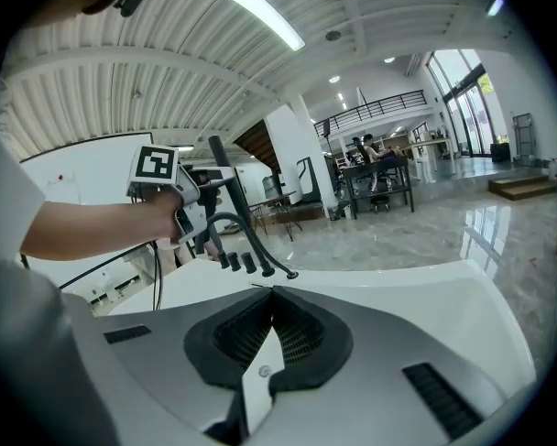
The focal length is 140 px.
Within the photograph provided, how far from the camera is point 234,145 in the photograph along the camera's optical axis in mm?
4204

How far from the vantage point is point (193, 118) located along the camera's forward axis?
2.222 m

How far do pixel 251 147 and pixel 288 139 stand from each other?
59.07 inches

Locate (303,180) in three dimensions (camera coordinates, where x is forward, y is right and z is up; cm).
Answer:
(329.2, 62.3, 103.3)

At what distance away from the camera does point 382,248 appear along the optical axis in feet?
4.289

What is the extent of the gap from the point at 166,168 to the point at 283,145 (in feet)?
11.710

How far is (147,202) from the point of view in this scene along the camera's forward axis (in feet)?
0.525

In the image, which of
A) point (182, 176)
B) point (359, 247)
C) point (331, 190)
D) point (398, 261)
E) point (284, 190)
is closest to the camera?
point (182, 176)

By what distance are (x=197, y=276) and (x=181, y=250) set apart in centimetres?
85.2

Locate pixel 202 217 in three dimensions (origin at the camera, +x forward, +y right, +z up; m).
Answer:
(0.219, -0.131, 0.009)

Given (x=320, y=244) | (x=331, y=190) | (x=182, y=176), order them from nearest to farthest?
(x=182, y=176)
(x=320, y=244)
(x=331, y=190)

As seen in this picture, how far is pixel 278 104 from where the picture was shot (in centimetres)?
250.6

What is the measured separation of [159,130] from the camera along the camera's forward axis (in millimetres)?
1945

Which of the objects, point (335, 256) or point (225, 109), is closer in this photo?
point (335, 256)

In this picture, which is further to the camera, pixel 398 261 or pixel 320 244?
pixel 320 244

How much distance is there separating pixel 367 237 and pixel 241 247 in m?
2.285

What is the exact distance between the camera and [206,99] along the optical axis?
1.841 m

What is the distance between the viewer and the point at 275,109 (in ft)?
8.775

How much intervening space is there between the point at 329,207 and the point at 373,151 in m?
1.570

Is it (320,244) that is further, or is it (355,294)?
(320,244)

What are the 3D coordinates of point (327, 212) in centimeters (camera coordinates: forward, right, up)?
(270.8, 98.7, 19.9)

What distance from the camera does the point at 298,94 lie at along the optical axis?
2156 millimetres

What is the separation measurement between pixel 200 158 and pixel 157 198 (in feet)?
16.192
